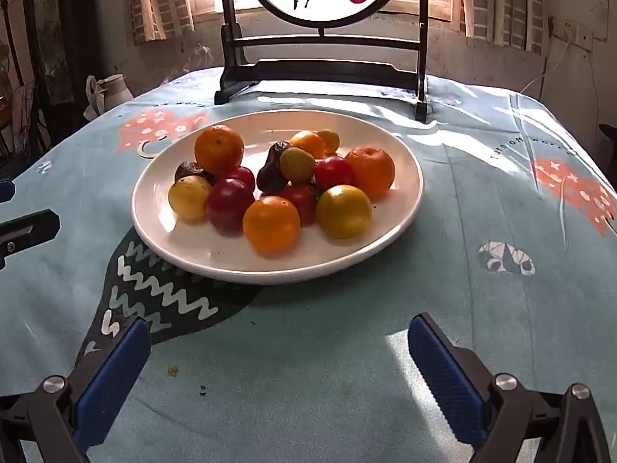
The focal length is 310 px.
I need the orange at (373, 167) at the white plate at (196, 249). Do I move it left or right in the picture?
Left
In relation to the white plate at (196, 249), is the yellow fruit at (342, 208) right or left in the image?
Right
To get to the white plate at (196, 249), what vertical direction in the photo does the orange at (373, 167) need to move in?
Down
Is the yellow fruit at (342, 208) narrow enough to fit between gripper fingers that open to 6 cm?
Yes
